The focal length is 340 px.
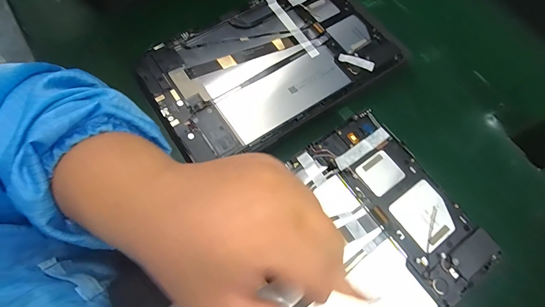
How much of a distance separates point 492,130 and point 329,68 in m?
0.18

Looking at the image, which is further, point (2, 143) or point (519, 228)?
point (519, 228)

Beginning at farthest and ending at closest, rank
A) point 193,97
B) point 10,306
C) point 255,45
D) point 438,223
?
point 255,45
point 193,97
point 438,223
point 10,306

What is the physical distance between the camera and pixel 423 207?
10.32 inches

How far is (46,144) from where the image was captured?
18.9 centimetres

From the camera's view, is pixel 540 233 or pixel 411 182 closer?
pixel 411 182

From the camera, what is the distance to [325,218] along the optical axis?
0.526 ft

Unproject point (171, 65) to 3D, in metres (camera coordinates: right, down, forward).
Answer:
(-0.099, -0.087, 0.329)

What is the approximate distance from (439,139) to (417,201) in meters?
0.12

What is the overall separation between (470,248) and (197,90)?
259mm

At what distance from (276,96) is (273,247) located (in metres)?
0.21

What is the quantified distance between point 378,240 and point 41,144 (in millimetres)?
225

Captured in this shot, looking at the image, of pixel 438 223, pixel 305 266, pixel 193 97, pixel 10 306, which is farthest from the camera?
pixel 193 97

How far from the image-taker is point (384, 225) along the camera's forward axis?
0.835ft

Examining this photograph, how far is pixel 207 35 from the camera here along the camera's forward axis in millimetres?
349

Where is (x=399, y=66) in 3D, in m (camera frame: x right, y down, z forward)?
(0.132, -0.091, 0.351)

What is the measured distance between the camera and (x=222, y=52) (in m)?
0.34

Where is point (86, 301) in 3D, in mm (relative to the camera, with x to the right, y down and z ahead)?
(-113, 89, 211)

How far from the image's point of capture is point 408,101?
353 millimetres

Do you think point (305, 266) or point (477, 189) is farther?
point (477, 189)

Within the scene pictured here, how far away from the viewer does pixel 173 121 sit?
30.6 centimetres

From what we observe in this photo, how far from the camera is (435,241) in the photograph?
0.25 meters

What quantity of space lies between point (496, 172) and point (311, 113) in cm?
19.6
